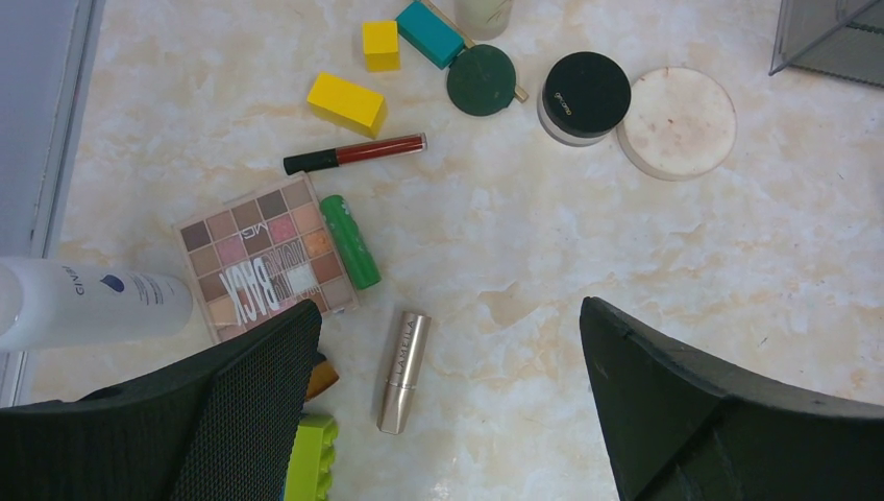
Question: Which lateral direction should the beige disc at (677, 130) be displaced in so that it is horizontally centred in the frame, the camera remaining stationary?
Answer: left

Question: Taking the teal block at (424, 30) as reference, does the beige disc at (677, 130) lie to the right or left of it in the picture?
Answer: right

Question: Along the horizontal axis of the image, is the beige disc at (677, 130) left or right of the green disc at (480, 84)?
Answer: right

Question: Would going 500 mm forward take the gripper's fingertips beyond the teal block at (424, 30)? True or false?
Answer: true

Question: Determine whether the beige disc at (677, 130) is down or up from the teal block at (424, 30) in the image.
Answer: down

